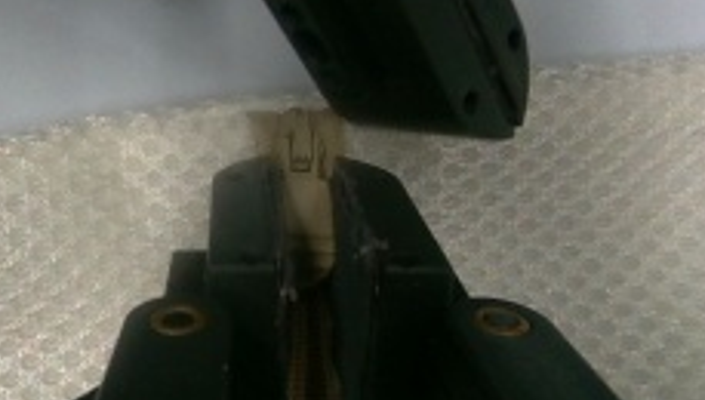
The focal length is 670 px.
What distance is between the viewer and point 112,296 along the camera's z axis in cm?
10.7

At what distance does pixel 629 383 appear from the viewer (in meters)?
0.12

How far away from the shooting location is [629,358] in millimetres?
120

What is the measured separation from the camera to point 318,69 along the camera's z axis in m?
0.09

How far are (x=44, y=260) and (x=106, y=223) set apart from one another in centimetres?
1.2

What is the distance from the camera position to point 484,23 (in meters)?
0.09

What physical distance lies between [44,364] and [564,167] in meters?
0.09

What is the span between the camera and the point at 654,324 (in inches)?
4.77

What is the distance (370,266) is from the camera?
0.239 ft

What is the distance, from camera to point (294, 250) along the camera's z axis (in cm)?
9.2

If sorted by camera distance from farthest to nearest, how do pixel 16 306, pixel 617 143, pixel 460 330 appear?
pixel 617 143, pixel 16 306, pixel 460 330

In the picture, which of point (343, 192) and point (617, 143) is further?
point (617, 143)

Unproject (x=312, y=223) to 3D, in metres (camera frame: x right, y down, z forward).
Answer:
(-0.006, 0.003, 0.093)

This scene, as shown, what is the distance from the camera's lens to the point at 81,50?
11.7 cm

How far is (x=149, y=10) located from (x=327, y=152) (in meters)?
0.05

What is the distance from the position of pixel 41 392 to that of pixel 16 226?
0.091 ft

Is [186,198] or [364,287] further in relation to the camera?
[186,198]

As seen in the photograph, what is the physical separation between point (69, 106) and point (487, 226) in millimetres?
77

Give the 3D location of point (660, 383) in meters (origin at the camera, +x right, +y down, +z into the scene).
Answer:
(0.049, 0.030, 0.119)

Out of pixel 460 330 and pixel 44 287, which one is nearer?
pixel 460 330

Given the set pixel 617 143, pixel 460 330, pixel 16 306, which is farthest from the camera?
pixel 617 143

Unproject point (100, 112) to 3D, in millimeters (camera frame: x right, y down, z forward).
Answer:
(-45, -16, 115)

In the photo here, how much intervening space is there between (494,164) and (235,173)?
0.05 meters
